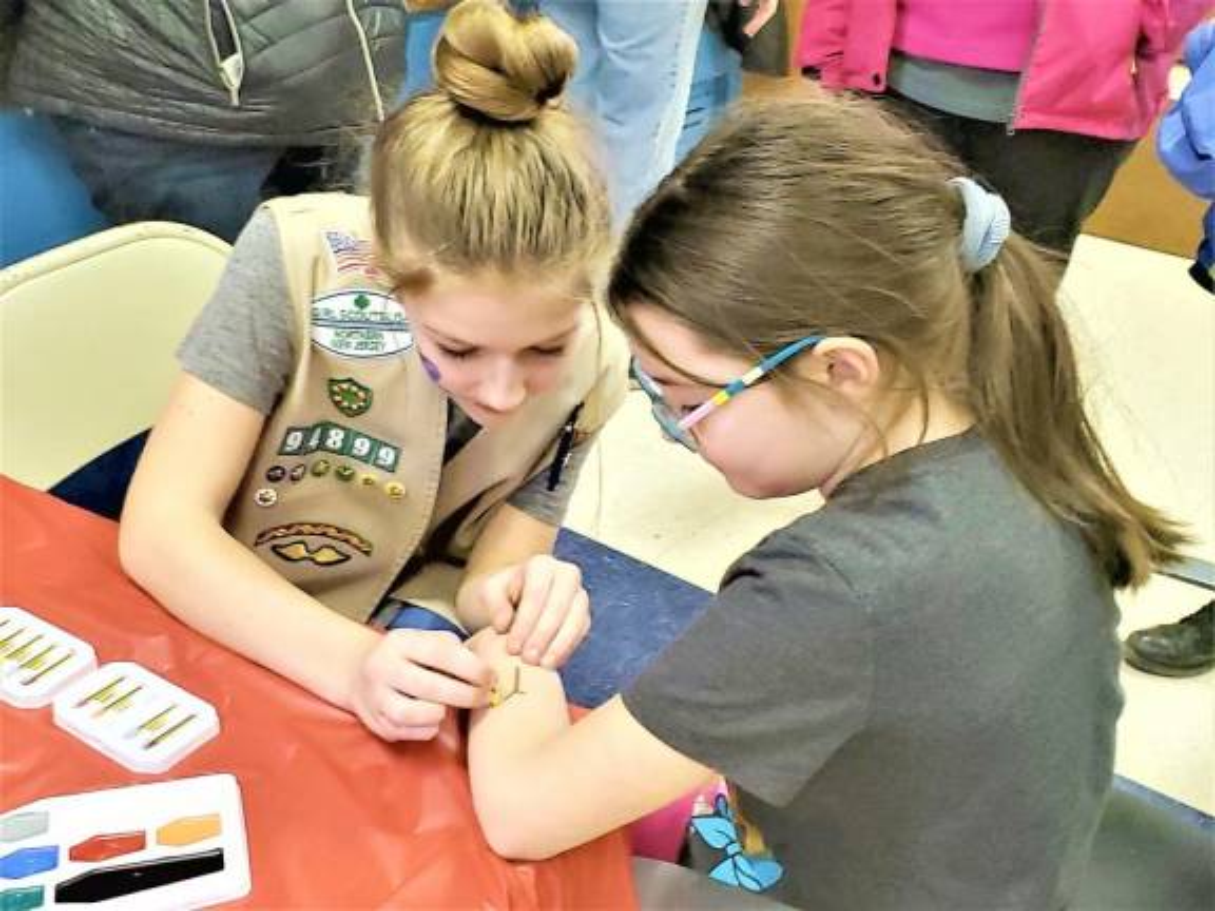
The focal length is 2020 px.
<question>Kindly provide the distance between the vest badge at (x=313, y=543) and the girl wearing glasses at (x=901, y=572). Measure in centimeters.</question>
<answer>51.1 centimeters</answer>
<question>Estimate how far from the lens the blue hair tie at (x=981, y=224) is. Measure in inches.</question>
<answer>45.0 inches</answer>
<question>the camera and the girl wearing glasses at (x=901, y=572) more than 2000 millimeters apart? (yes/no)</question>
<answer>no</answer>
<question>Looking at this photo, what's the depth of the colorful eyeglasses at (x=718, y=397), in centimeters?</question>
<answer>115.9 centimeters</answer>
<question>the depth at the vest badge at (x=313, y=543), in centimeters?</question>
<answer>143.0 centimeters</answer>
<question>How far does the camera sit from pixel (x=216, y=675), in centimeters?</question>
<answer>117.3 centimeters</answer>
